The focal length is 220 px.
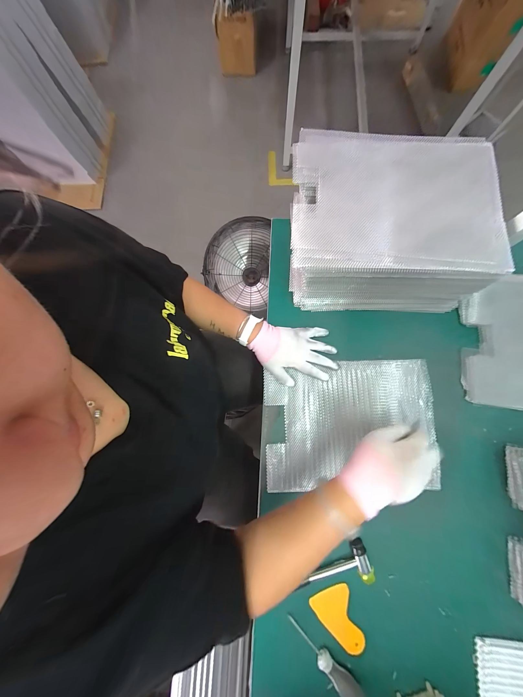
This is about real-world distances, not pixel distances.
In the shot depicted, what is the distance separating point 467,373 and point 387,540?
0.359 m

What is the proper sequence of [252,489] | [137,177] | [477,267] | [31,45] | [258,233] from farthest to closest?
1. [137,177]
2. [31,45]
3. [258,233]
4. [252,489]
5. [477,267]

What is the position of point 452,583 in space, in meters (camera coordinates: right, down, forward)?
(0.337, 0.415, 0.398)

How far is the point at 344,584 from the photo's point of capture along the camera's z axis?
0.401 meters

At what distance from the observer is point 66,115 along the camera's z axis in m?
1.327

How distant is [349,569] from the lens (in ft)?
1.301

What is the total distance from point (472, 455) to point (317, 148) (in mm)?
650

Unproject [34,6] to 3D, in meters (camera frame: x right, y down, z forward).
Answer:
(-1.143, -1.726, 1.135)

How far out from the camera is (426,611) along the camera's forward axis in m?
0.393

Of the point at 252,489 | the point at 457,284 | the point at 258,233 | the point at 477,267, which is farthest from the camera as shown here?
the point at 258,233

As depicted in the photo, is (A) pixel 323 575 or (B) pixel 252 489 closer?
(A) pixel 323 575

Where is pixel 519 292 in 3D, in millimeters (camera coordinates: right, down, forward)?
(524, -113, 457)

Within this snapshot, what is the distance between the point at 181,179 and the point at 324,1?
153.5 cm

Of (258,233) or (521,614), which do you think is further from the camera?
(258,233)

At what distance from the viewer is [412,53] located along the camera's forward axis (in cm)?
154.1

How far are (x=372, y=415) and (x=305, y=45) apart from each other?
2.402 meters

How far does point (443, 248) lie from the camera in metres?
0.379

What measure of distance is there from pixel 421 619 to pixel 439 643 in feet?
0.124

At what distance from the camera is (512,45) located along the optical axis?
92.6 centimetres

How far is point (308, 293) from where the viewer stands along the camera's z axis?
454 mm

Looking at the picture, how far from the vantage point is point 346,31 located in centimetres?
149.7

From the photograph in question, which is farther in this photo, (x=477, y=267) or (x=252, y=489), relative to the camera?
(x=252, y=489)

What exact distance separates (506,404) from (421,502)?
0.251m
